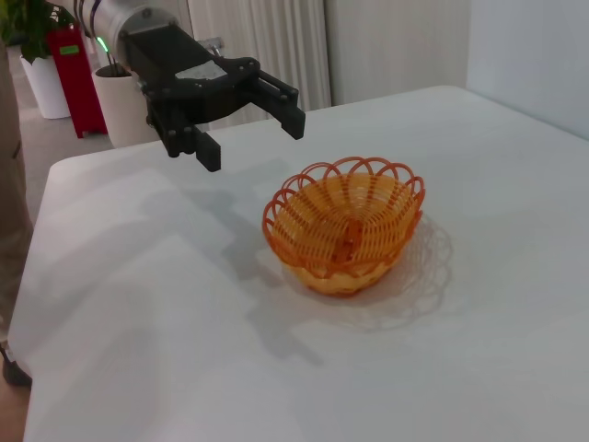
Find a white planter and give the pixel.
(111, 106)
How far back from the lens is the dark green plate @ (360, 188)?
No dark green plate in view
